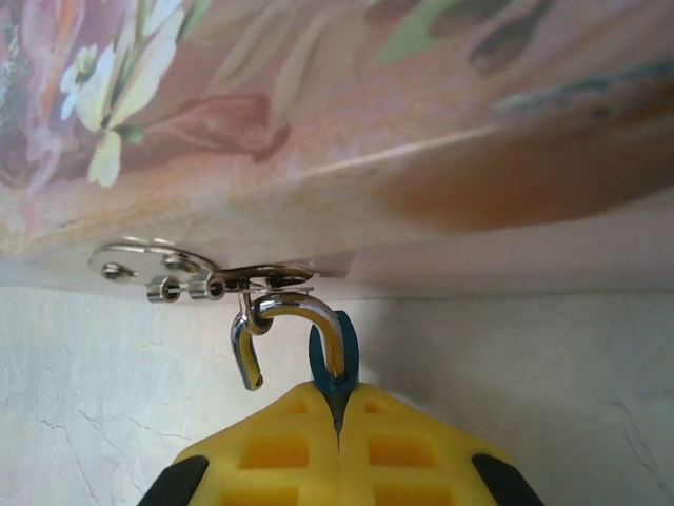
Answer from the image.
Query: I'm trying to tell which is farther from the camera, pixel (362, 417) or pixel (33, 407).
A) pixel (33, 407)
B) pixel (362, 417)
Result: A
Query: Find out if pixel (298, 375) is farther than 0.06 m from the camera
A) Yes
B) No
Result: A
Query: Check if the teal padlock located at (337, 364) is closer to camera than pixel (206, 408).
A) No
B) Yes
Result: B
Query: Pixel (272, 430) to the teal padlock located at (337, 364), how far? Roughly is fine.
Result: 0.02 m
